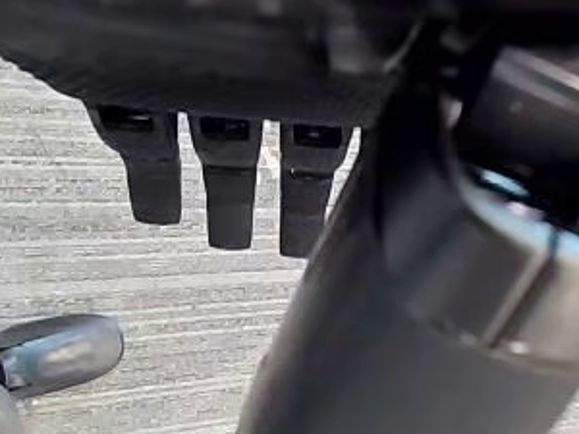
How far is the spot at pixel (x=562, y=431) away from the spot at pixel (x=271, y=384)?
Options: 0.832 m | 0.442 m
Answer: 0.832 m
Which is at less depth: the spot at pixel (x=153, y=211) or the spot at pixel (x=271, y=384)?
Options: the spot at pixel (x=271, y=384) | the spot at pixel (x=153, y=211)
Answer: the spot at pixel (x=271, y=384)
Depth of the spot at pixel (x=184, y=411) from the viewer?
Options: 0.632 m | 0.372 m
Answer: 0.632 m
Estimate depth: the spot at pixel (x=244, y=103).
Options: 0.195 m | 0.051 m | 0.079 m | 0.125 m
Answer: 0.079 m
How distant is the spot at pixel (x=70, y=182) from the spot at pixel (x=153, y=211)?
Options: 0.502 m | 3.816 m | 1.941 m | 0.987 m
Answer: 0.502 m
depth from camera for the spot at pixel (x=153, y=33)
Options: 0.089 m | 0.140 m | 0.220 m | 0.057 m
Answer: 0.057 m
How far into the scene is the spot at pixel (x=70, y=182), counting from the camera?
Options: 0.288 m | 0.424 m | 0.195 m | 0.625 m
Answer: 0.625 m
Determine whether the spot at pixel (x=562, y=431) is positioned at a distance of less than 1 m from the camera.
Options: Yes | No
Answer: Yes
